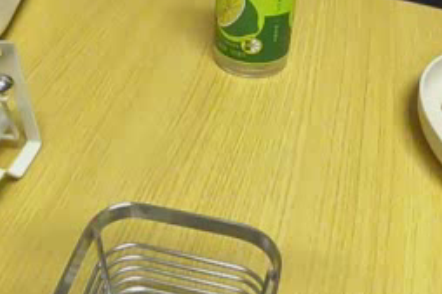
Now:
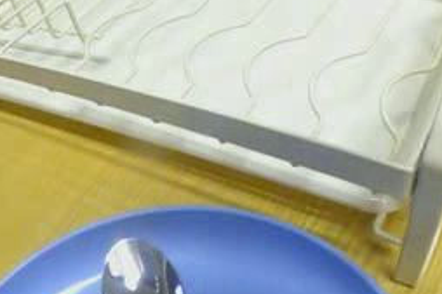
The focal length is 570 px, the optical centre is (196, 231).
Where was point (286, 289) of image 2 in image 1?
out of view
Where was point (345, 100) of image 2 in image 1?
out of view
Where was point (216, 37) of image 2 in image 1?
out of view
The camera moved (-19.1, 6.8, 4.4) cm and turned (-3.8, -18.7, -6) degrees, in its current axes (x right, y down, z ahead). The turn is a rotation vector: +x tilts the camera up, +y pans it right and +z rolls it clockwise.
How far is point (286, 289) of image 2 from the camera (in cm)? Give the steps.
Same point in image 1: out of view, so can't triangulate
Depth by eye ≈ 23.8 cm
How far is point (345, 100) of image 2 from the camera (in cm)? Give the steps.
Same point in image 1: out of view, so can't triangulate
Depth by eye ≈ 30.6 cm
